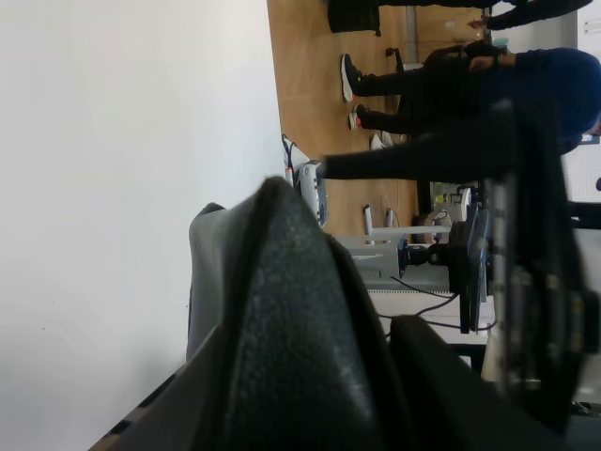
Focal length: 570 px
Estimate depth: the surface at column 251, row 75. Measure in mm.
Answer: Roughly 660 mm.
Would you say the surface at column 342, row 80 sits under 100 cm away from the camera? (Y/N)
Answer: N
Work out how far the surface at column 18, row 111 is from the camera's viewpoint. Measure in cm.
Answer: That's 35.9 cm.
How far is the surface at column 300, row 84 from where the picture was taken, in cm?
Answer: Roughly 243.9 cm from the viewpoint.
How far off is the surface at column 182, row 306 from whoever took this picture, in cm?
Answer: Around 53.4 cm.
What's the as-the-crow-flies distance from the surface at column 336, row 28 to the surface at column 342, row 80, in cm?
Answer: Approximately 25.9 cm.
